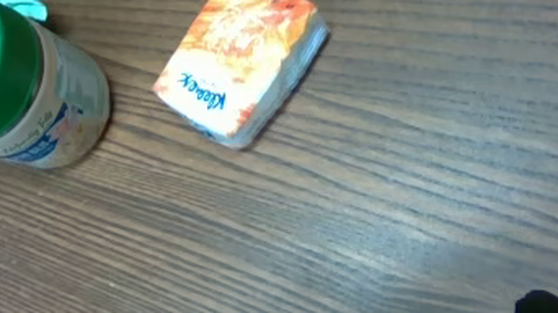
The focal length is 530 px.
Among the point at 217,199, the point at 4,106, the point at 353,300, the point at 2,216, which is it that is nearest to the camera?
the point at 4,106

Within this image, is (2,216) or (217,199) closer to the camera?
(217,199)

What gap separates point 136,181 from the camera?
27.1 cm

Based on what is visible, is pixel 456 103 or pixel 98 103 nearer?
pixel 456 103

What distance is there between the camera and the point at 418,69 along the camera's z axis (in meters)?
0.247

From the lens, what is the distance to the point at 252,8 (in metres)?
0.242

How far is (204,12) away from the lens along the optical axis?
0.248 m

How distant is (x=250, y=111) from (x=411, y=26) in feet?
0.291

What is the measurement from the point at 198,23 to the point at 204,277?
0.120 m

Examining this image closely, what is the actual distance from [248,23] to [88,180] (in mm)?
120

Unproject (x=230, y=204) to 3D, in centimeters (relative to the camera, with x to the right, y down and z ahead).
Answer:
(-2.3, 2.3, 25.6)

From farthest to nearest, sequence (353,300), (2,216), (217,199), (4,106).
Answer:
(2,216)
(217,199)
(353,300)
(4,106)

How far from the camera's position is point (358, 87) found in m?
0.252

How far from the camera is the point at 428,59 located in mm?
246

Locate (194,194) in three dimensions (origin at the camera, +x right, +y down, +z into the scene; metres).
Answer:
(-0.042, 0.019, 0.262)

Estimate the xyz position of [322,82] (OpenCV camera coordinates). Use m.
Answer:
(0.021, -0.036, 0.257)

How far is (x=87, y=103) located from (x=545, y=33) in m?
0.216

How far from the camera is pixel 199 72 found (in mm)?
241

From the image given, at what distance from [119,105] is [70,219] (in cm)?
6.5

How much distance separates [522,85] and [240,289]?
0.156m

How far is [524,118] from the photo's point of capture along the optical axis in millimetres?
231

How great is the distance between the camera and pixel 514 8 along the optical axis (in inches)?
9.49
